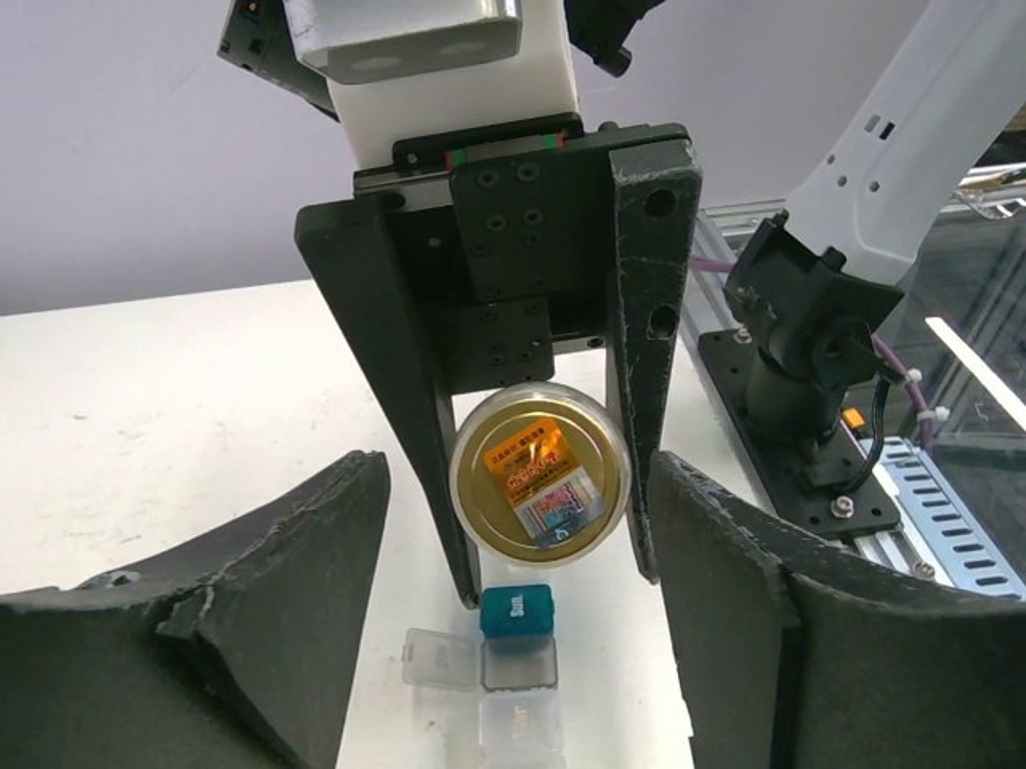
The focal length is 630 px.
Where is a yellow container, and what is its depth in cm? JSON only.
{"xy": [539, 471], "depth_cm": 14.1}
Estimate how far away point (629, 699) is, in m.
0.325
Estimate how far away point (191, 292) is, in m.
0.671
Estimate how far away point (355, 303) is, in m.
0.163
